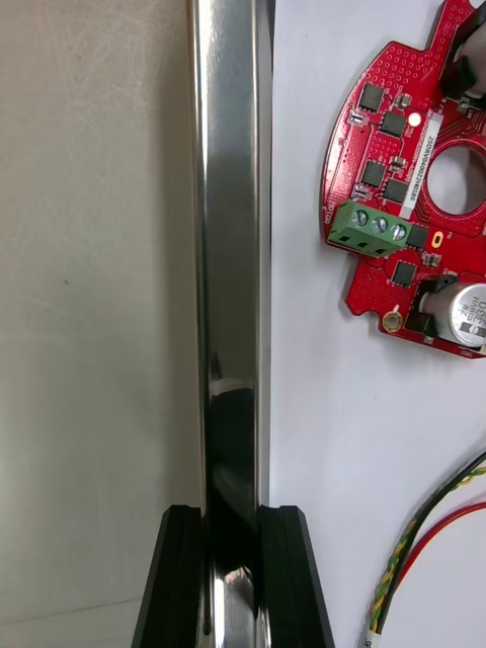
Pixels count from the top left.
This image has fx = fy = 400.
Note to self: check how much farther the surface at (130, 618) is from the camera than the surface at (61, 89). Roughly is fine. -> 0.04m.
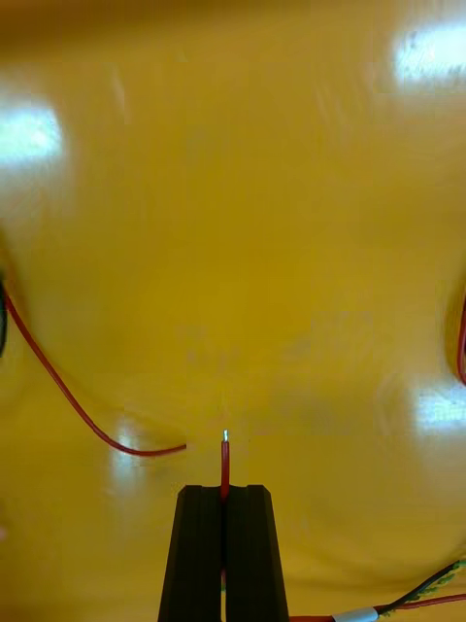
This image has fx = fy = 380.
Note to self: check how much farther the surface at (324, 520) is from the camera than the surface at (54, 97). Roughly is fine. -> 0.05m.
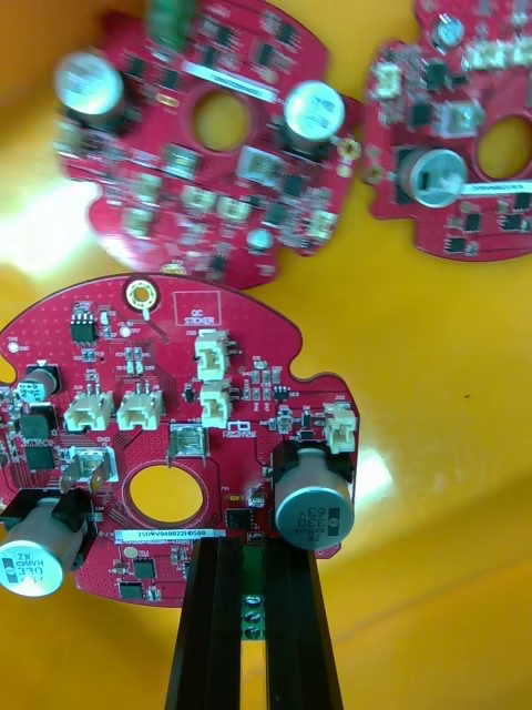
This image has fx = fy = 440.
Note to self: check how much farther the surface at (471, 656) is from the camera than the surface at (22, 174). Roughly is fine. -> 0.04m.
